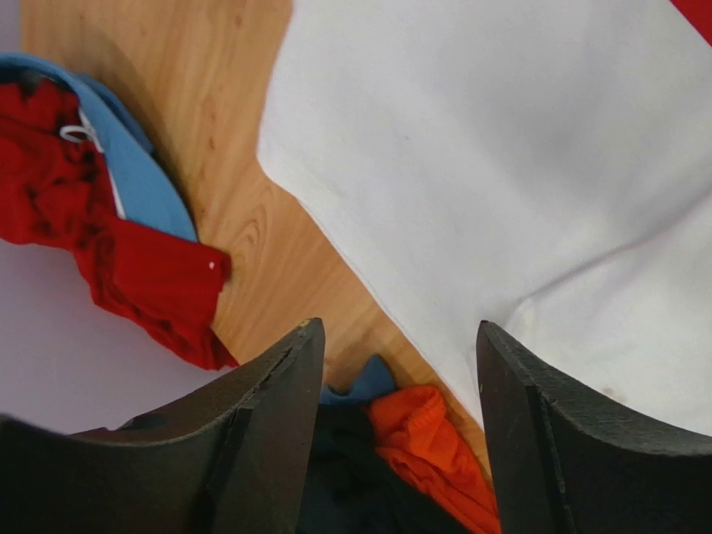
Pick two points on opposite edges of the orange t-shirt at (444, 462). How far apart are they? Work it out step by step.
Real span: about 4.8 cm
Endpoints: (408, 483), (471, 448)
Span in the image = sqrt((471 - 408)^2 + (483 - 448)^2) = 72 px
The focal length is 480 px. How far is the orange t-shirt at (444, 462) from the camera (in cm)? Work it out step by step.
Depth = focal length * real span / span in the image = 480 * 4.8 / 72 = 32.0 cm
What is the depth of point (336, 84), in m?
0.282
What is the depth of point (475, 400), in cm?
31.1
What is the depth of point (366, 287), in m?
0.329
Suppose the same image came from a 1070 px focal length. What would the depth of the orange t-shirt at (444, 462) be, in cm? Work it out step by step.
Depth = focal length * real span / span in the image = 1070 * 4.8 / 72 = 71.3 cm
